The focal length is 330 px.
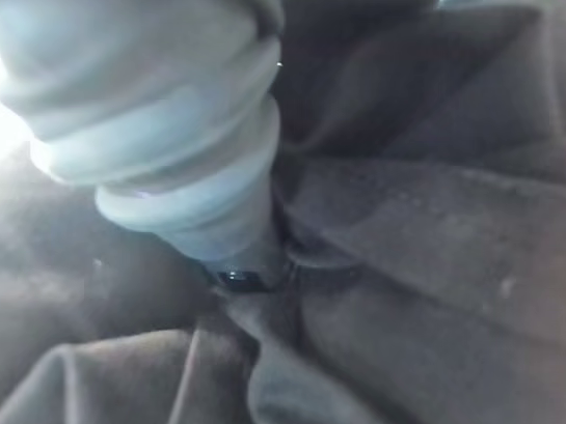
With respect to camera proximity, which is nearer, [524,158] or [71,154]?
[71,154]

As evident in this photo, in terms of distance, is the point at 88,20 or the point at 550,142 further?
the point at 550,142

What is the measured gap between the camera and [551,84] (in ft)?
0.289

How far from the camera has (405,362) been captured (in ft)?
0.228

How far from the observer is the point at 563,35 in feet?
0.316

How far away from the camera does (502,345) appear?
0.209ft

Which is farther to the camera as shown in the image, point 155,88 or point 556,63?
point 556,63

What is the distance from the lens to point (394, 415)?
66 mm

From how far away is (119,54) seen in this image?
2.08 inches

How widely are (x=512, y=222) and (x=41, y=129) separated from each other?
9.7 centimetres

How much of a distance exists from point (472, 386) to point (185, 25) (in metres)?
0.082

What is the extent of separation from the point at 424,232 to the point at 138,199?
67mm

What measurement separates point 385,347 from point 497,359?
0.020m

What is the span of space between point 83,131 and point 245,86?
0.104ft

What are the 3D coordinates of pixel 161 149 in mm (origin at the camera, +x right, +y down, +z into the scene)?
(-23, -12, 63)

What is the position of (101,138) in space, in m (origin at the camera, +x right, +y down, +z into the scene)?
(-0.034, -0.014, 0.061)

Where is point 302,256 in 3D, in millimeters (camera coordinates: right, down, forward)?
(5, 11, 83)

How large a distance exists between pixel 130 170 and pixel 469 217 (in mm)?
75

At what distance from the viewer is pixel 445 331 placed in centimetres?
7.0

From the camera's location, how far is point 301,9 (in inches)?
3.14

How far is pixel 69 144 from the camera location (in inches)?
2.44
